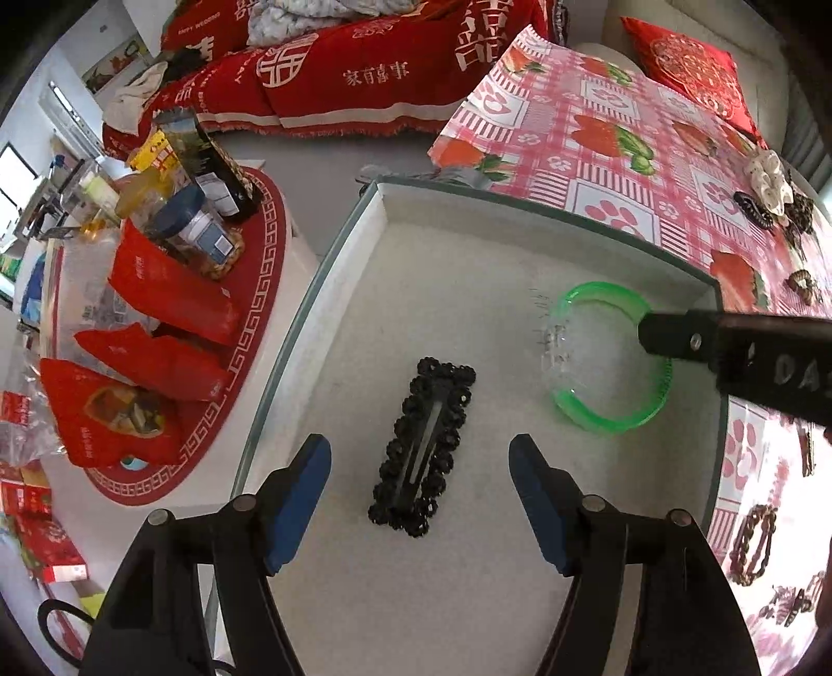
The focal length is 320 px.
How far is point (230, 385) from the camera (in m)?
0.383
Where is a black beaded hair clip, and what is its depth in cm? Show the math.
Position in the image: (420, 454)
Opposite edges: (395, 436), (452, 455)
Span in pixels = √((452 − 395)² + (455 − 436)²) = 60 px
True span ≈ 2.6 cm
Depth = focal length × true span / span in pixels = 320 × 2.6 / 60 = 13.9 cm
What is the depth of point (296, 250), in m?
0.481
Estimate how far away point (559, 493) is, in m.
0.071
